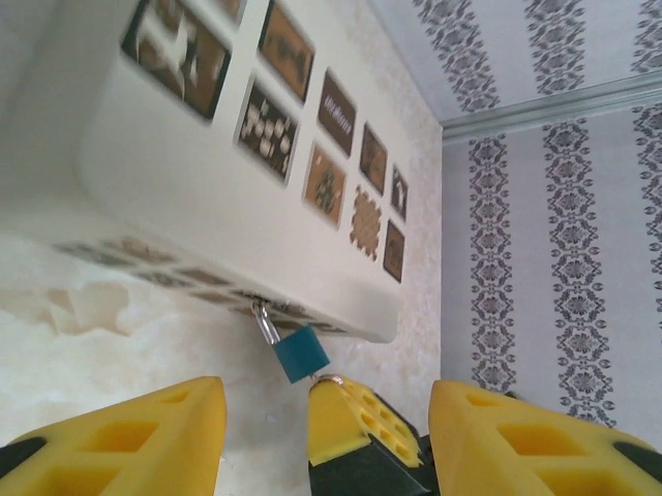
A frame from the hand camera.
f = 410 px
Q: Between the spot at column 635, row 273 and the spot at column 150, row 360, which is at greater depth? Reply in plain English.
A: The spot at column 635, row 273, it's more distant.
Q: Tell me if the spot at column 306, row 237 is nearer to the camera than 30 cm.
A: Yes
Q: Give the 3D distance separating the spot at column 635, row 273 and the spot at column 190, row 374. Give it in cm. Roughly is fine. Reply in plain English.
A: ~68 cm
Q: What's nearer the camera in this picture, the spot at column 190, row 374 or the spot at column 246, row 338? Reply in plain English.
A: The spot at column 190, row 374 is nearer the lens.
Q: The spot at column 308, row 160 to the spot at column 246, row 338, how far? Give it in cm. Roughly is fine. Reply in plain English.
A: Roughly 14 cm.
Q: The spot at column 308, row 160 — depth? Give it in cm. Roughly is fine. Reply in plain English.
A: Approximately 21 cm.
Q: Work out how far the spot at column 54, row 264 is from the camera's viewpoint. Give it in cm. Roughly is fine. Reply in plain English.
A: I'd say 18 cm.
